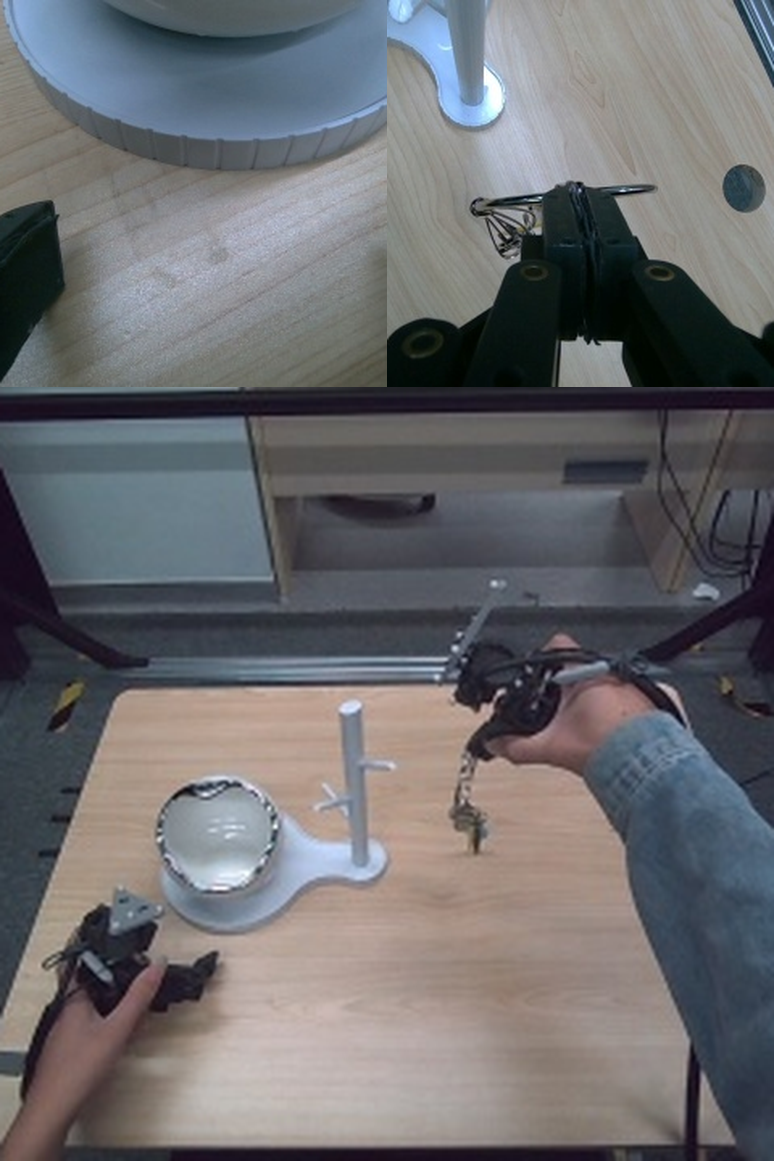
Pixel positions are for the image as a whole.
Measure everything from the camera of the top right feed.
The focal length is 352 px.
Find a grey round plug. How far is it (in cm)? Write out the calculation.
Location: (742, 189)
Edges: (744, 165), (744, 212)
Apparent size = 212 - 165 = 47 px
Real size ≈ 4.8 cm
Depth = focal length * real size / apparent size = 352 * 4.8 / 47 = 35.9 cm
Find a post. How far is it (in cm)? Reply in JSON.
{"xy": [465, 49], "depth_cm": 20.8}
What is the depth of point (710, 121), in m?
0.355
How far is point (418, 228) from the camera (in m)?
0.299
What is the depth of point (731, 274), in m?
0.348
